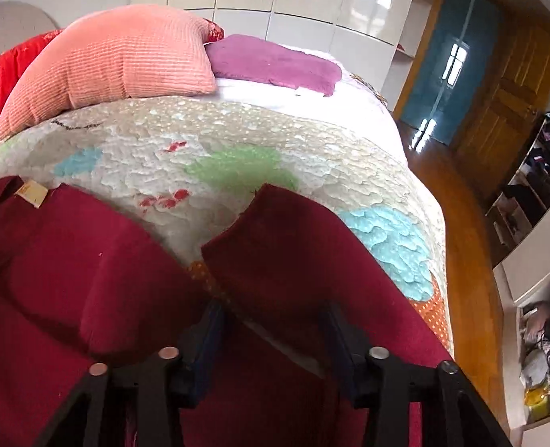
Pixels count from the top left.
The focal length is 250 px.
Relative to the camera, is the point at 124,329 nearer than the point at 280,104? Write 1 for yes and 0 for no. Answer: 1
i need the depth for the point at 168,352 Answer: 68 mm.
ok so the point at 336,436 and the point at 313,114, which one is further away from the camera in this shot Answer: The point at 313,114.
